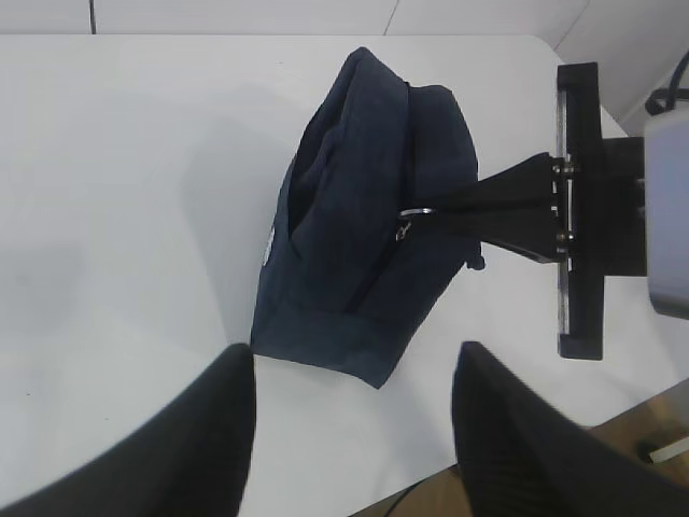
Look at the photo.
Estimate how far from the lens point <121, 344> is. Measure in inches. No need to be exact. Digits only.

17

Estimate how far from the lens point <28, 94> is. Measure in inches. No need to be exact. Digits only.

21

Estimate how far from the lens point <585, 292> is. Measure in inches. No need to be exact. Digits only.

10

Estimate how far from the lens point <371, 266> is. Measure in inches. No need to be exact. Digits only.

13

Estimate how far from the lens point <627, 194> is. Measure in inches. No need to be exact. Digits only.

10

